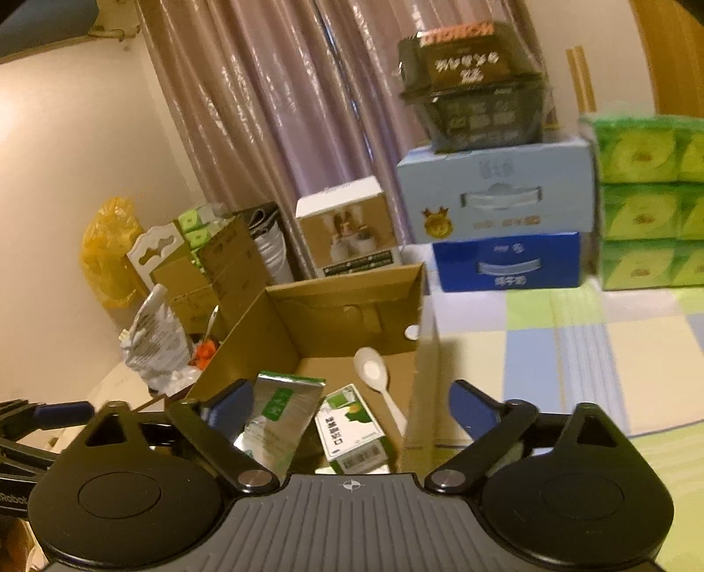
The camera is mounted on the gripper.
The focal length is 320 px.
[request] What depth would a depth sensor at the camera report for the counter at (x=550, y=352)? Reply in plain English.
[reply] From where the picture was taken, the counter at (x=550, y=352) is about 34.1 centimetres away.
[request] What depth would a depth sensor at the camera report for point (x=193, y=121)? Reply in plain English.
[reply] From where the picture was taken, point (x=193, y=121) is about 139.6 centimetres away.
[request] What depth would a depth sensor at the camera report for point (x=441, y=382)? Reply in plain English.
[reply] From where the picture was taken, point (x=441, y=382) is about 37.0 centimetres away.
